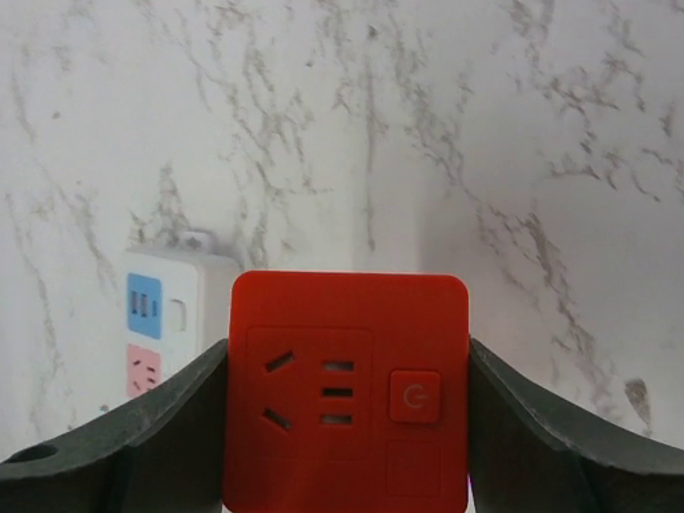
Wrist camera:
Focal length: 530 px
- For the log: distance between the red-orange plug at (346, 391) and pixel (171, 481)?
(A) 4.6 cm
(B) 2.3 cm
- (A) 4.6 cm
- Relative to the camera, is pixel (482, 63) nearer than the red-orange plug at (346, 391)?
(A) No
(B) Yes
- (A) No
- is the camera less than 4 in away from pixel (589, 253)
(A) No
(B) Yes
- (A) No
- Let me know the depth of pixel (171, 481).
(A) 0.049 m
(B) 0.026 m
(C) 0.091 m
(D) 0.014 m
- (C) 0.091 m
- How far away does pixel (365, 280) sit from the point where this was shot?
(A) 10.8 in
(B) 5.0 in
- (B) 5.0 in
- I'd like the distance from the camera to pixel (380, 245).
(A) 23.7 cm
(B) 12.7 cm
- (A) 23.7 cm
